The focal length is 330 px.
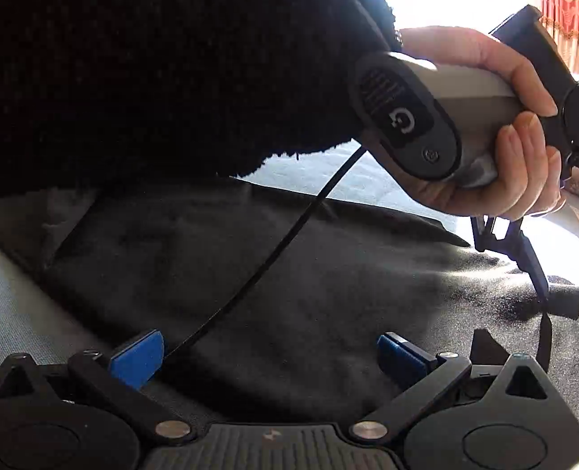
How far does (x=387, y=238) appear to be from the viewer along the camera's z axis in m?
0.29

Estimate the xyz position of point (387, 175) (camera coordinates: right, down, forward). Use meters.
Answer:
(0.148, -0.090, 0.488)

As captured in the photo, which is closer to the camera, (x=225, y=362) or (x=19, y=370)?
(x=19, y=370)

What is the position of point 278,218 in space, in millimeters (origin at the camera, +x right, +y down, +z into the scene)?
(-10, -16, 305)

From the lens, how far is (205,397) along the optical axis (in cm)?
14.0

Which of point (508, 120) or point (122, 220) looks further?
point (122, 220)

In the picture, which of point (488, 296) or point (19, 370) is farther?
point (488, 296)

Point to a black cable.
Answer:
[270,262]

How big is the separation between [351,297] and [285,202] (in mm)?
144

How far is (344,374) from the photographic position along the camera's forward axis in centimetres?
15.6

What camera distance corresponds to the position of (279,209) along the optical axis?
0.32 m

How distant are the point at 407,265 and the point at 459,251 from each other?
0.222ft

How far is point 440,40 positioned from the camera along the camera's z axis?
0.10m

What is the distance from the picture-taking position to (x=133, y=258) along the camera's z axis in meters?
0.23

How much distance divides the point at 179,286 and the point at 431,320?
0.16m

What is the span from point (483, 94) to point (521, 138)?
0.073 ft

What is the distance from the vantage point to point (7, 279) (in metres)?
0.19

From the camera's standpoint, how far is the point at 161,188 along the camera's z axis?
33.9 centimetres
